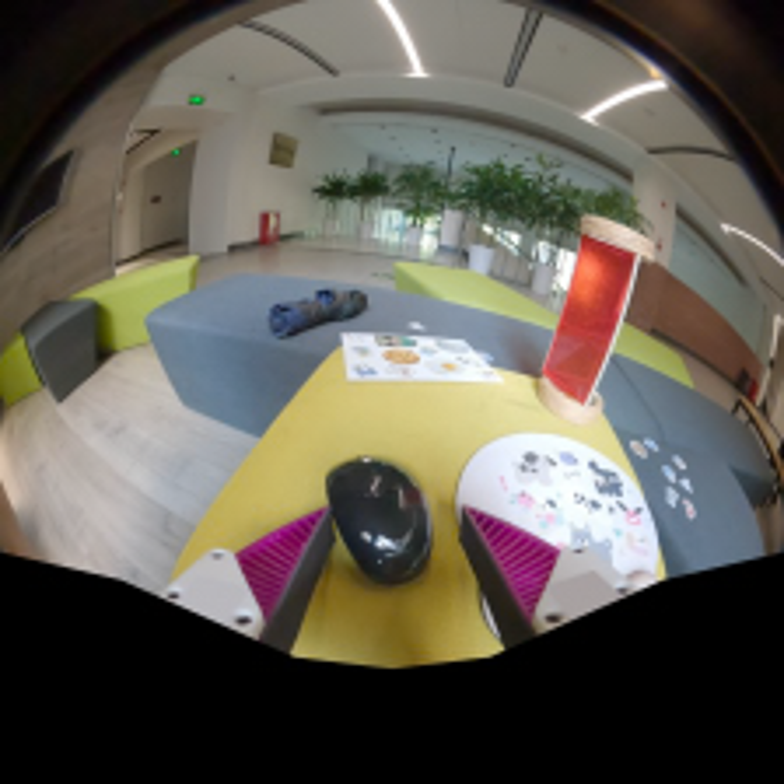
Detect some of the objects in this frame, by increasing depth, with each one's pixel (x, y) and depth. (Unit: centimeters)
1. white sticker sheet: [561, 491], 23.9 cm
2. red cylindrical lamp: [593, 313], 29.8 cm
3. white sticker sheet: [369, 355], 41.9 cm
4. dark blue rolled fabric: [327, 306], 59.4 cm
5. gray upholstered bench: [215, 344], 60.1 cm
6. green upholstered bench: [414, 278], 115.1 cm
7. green potted plant: [554, 208], 297.3 cm
8. green potted plant: [481, 194], 307.6 cm
9. framed picture: [281, 152], 390.6 cm
10. red fire extinguisher box: [267, 222], 437.7 cm
11. green potted plant: [418, 190], 523.5 cm
12. green potted plant: [365, 187], 529.4 cm
13. green potted plant: [334, 190], 539.7 cm

